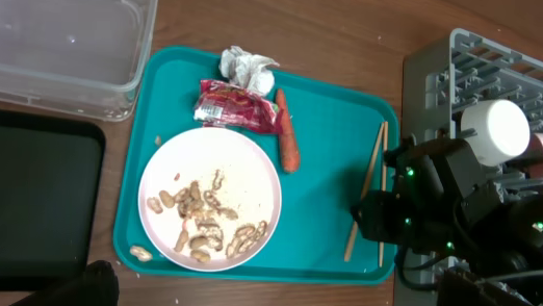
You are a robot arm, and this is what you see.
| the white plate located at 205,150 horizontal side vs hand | left |
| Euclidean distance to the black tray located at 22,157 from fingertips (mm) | 424 |
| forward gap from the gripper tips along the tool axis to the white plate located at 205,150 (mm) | 345 |
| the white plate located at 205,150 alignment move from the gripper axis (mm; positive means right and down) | [-100, 117] |
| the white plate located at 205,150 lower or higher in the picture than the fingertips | higher |
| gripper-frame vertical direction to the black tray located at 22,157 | down |
